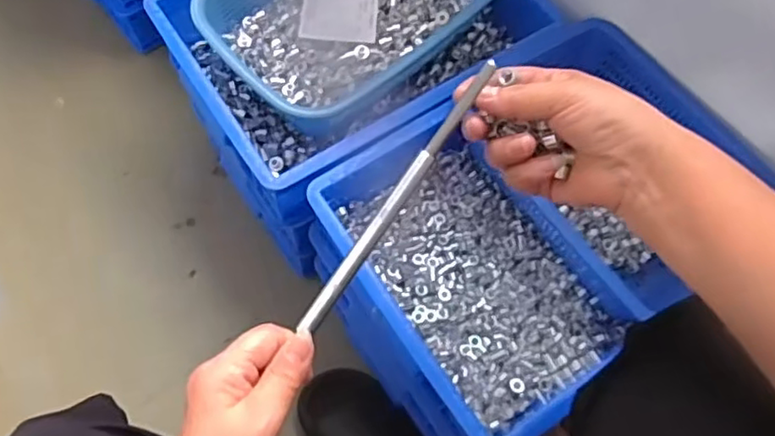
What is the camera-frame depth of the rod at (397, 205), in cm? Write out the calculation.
Opposite edges: (495, 62), (301, 333)
Actual span parallel to the image plane ≈ 20.0 cm
Span in the image = √((495 - 301)² + (333 - 62)²) = 333 px
Focal length ≈ 640 px
Distance from the camera = focal length × actual span / span in the image = 640 × 20.0 / 333 = 38.4 cm
